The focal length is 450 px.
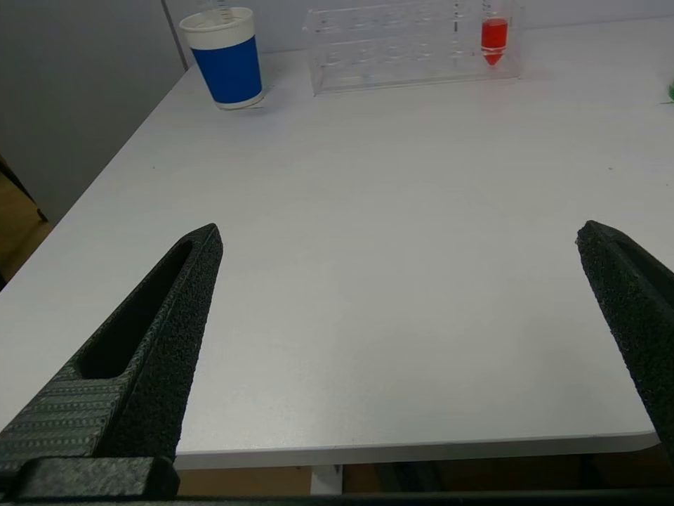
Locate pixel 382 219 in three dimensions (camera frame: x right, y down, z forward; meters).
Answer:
(0.035, -0.025, 0.339)

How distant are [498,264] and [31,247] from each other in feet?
6.370

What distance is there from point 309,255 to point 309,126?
0.655ft

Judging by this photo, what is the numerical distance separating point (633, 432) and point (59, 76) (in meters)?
0.934

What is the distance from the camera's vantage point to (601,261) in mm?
107

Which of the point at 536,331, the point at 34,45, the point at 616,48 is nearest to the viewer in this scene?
the point at 536,331

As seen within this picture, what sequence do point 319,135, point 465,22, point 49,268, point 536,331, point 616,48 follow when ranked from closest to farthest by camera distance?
point 536,331, point 49,268, point 319,135, point 616,48, point 465,22

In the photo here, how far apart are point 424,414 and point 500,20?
0.434 metres

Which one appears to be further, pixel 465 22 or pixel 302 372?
pixel 465 22

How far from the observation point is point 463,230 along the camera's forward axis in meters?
0.316

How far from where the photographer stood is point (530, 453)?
210 millimetres

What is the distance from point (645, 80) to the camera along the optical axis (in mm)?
446

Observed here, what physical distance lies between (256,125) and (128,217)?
0.171m

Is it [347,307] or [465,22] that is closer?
[347,307]

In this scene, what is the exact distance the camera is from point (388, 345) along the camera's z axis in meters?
0.255

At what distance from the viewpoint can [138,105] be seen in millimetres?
814

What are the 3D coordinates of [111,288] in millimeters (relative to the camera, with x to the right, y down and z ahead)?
(-157, 25, 329)

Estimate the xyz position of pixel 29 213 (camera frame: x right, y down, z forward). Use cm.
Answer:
(-125.8, -16.0, 194.1)

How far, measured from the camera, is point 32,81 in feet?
2.669

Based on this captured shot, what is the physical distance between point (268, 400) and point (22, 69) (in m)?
0.839

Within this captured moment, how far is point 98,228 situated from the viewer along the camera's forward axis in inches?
15.22

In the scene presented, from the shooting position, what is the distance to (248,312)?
291mm

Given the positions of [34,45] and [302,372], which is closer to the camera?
[302,372]
